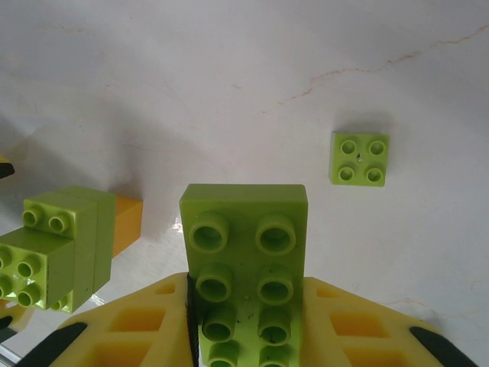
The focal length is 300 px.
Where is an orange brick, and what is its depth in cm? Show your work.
Position in the image: (126, 222)
Endpoints: (126, 248), (129, 198)
Size in the image = √((129 − 126)² + (248 − 198)²) = 50 px
Physical size ≈ 3.7 cm
Depth = focal length × physical size ÷ size in the image = 300 × 3.7 ÷ 50 = 22.2 cm
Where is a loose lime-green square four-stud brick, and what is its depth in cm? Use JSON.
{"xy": [360, 158], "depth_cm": 18.0}
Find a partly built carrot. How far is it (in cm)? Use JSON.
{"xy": [61, 245], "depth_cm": 15.4}
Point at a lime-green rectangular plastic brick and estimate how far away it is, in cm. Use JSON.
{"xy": [244, 229], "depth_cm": 7.8}
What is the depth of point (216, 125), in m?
0.211
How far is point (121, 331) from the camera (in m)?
0.066
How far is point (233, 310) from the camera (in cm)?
8.7
